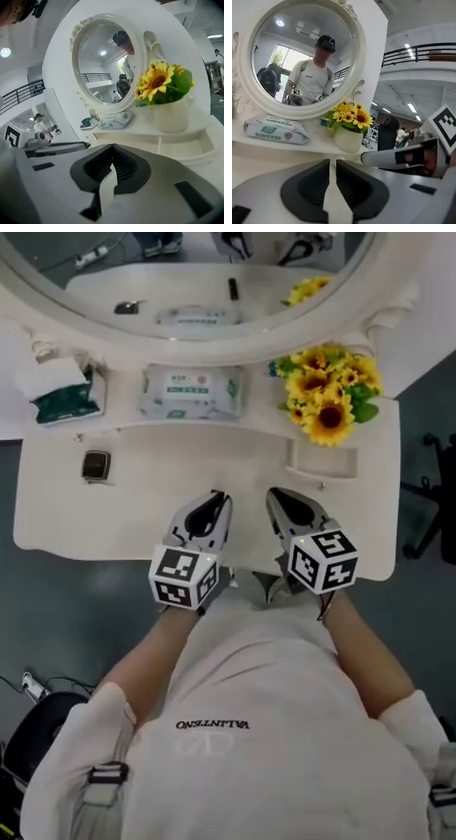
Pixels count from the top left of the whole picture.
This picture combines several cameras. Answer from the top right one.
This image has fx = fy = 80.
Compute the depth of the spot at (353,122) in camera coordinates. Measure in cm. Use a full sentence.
Measured from the camera, the spot at (353,122) is 27.1 centimeters away.
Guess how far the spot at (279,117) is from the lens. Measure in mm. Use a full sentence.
Looking through the camera, the spot at (279,117) is about 242 millimeters away.
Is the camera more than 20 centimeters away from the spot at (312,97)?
yes
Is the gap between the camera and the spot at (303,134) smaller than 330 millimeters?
yes
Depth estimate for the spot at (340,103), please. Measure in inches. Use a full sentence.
The spot at (340,103) sits 14.3 inches from the camera.
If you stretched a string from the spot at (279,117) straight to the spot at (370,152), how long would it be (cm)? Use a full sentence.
The straight-line distance between the spot at (279,117) and the spot at (370,152) is 30.1 centimeters.
